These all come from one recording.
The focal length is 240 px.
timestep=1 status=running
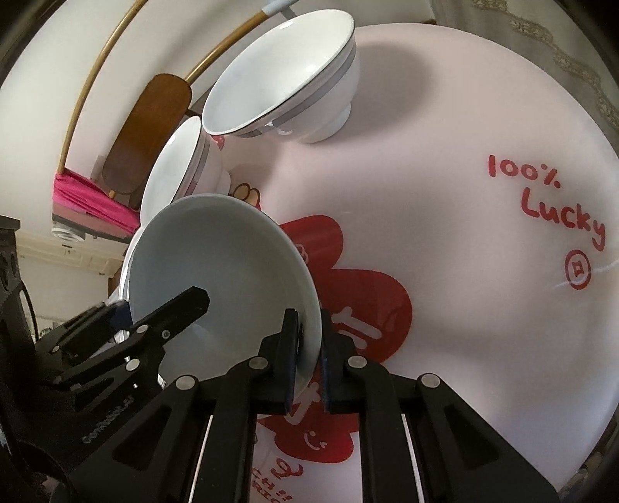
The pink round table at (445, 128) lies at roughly one hundred fifteen millimetres from the camera.
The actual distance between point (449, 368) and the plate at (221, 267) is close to one hundred forty-two millimetres.
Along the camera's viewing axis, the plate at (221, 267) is one hundred forty-two millimetres out.
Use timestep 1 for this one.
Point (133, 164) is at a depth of six hundred thirty-eight millimetres.
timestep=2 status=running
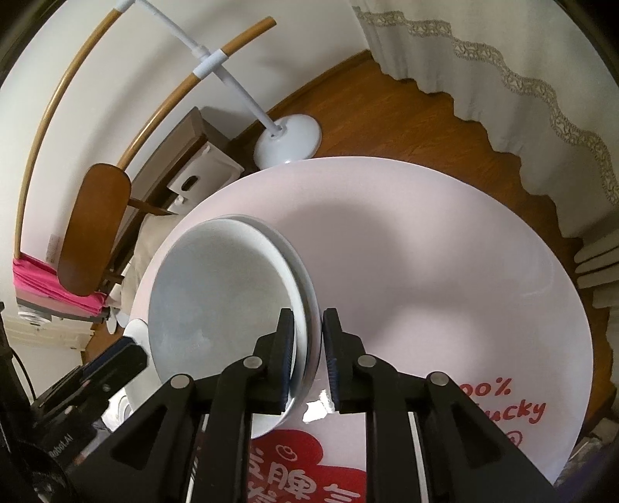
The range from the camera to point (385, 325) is one hundred forty-four millimetres.
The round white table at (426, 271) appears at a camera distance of one hundred forty-one millimetres.
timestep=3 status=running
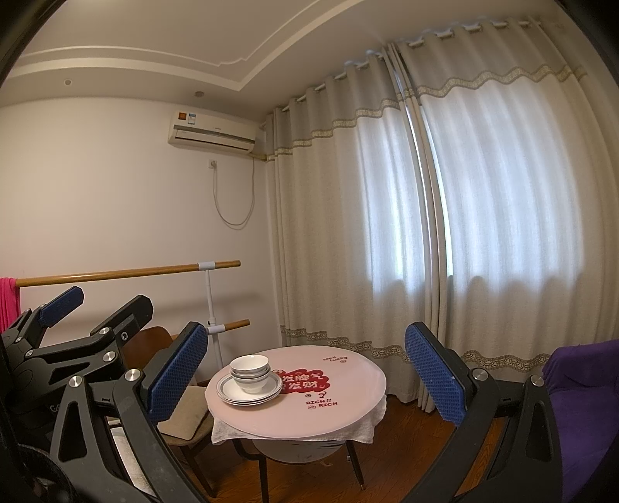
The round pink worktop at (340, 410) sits five hundred thirty millimetres from the camera.
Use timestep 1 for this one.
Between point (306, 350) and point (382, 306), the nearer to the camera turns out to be point (306, 350).
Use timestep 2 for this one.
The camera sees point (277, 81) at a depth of one thousand thirty-three millimetres.
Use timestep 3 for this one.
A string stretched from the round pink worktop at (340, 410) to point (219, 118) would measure two thousand one hundred eighty-seven millimetres.
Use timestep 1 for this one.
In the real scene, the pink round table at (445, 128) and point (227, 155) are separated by two hundred two millimetres, point to point.
